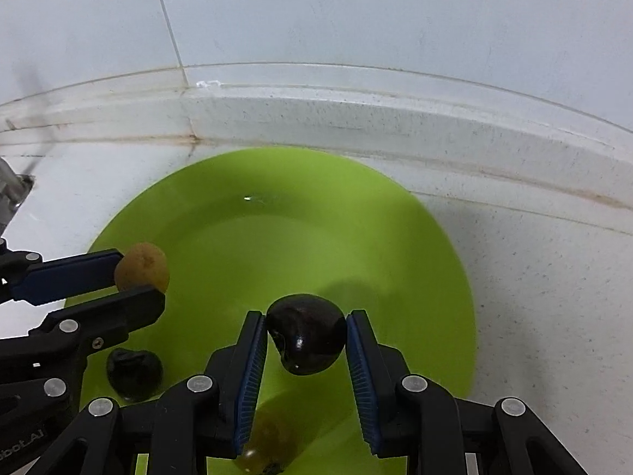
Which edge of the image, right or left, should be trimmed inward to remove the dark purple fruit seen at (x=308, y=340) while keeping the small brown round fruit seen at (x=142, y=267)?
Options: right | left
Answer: right
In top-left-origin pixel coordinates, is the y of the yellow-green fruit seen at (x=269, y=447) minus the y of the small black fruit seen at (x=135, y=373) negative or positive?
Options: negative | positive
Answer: positive
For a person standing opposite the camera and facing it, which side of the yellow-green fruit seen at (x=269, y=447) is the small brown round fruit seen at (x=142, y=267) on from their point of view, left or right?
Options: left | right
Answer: right
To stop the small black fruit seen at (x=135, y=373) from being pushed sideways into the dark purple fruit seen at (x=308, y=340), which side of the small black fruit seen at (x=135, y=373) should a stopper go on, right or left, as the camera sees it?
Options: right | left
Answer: right
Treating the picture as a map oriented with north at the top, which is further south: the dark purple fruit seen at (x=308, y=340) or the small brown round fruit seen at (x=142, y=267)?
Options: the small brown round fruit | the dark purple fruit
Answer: the dark purple fruit
